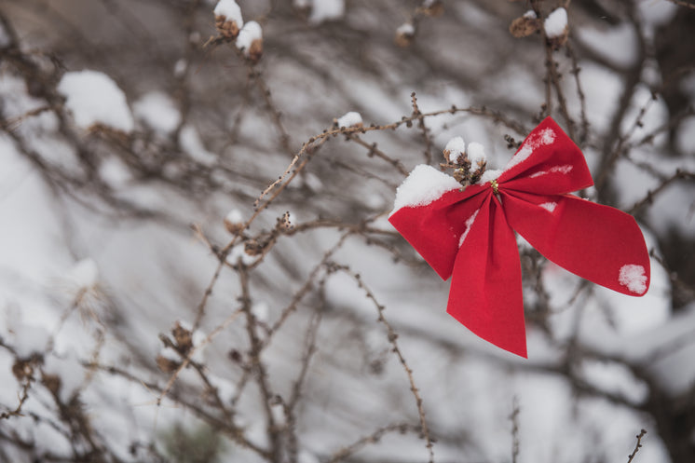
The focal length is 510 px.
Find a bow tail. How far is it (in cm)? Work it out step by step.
Location: (489, 282)
Edge pixels: (485, 200), (498, 346)
Size in the image = √((498 − 485)² + (346 − 200)²) = 147 px
Actual size ≈ 6.4 cm
Distance from the camera = focal length × actual size / size in the image = 510 × 6.4 / 147 = 22.2 cm
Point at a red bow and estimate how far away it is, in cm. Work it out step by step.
Location: (526, 212)
Edge pixels: (403, 235), (640, 231)
Size in the image = √((640 − 403)² + (235 − 231)²) = 237 px
Actual size ≈ 10.4 cm
Distance from the camera = focal length × actual size / size in the image = 510 × 10.4 / 237 = 22.4 cm
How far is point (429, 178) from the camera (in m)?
0.218
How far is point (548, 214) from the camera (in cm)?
22.1
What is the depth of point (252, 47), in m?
0.263
